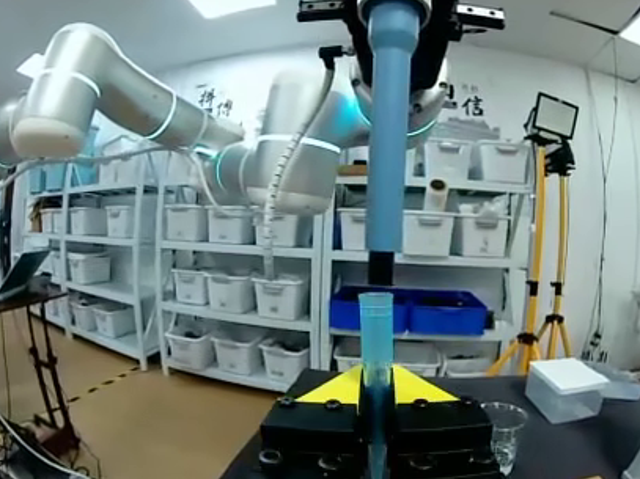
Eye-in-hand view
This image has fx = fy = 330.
From the viewpoint of this photo, the spot at 244,467 is 0.32 metres away.
The spot at 302,33 lies at roughly 2.30 metres from the camera.
The distance separating the spot at 469,57 and the spot at 244,467 is roughly 2.77 metres.
In the depth comparison of the spot at 469,57 and the spot at 214,434, the closer one is the spot at 214,434.
The spot at 142,369 and the spot at 345,324 differ in depth, and the closer of them is the spot at 345,324.
From where the picture was taken, the spot at 161,409 is about 1.64 metres away.
The spot at 302,33 and the spot at 345,324 are 2.20 metres apart.
